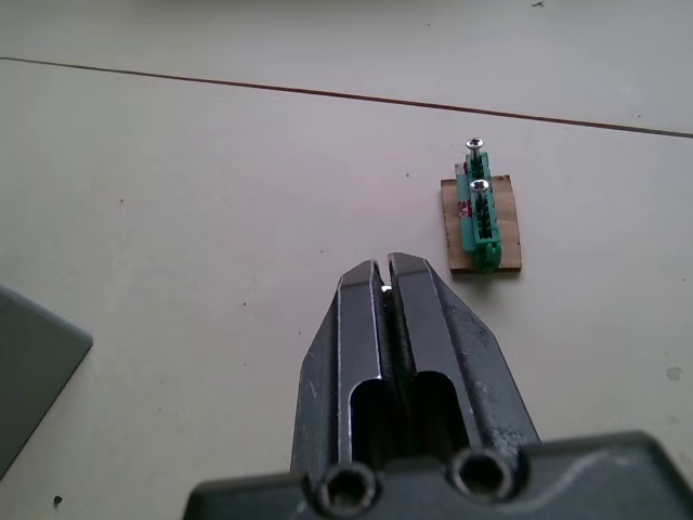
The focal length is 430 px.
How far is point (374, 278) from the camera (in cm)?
8.7
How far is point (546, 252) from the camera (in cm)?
15.5
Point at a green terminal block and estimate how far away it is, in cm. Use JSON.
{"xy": [480, 230], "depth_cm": 14.7}
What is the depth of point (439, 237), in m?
0.17
